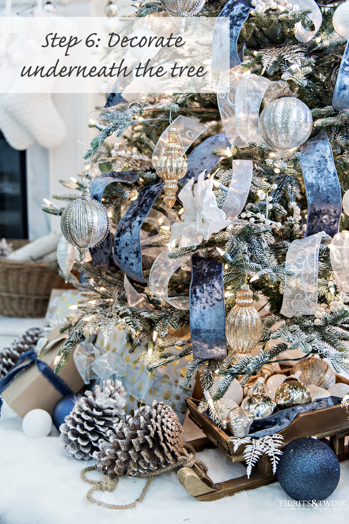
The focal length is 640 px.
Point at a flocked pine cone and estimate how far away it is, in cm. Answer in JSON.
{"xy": [142, 443], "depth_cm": 95.5}
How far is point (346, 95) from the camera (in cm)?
90.9
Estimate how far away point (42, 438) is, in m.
1.08
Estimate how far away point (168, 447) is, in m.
0.96
